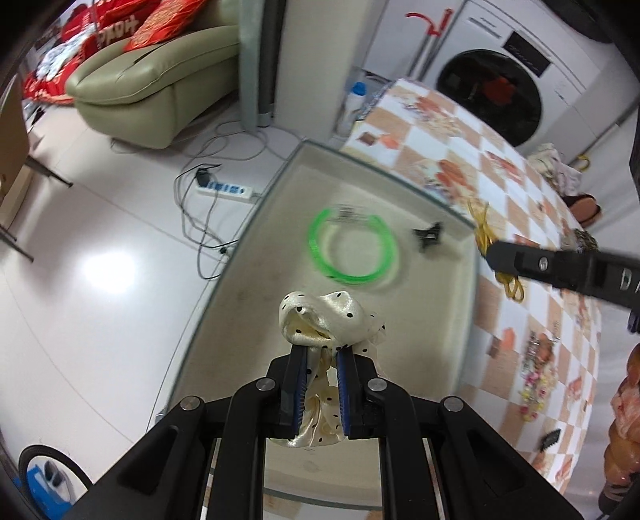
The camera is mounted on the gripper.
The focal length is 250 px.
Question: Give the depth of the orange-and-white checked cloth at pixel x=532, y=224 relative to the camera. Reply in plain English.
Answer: The estimated depth of the orange-and-white checked cloth at pixel x=532, y=224 from the camera is 326 mm.

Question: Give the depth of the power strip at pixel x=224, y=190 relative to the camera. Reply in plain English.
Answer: The estimated depth of the power strip at pixel x=224, y=190 from the camera is 832 mm.

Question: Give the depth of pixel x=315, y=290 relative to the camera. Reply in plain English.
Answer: The estimated depth of pixel x=315, y=290 from the camera is 210 mm.

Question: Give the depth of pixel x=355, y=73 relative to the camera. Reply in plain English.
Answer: The estimated depth of pixel x=355, y=73 from the camera is 745 mm.

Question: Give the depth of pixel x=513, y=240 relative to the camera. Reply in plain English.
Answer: The estimated depth of pixel x=513, y=240 from the camera is 297 mm.

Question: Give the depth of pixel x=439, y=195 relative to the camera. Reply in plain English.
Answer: The estimated depth of pixel x=439, y=195 from the camera is 285 mm.

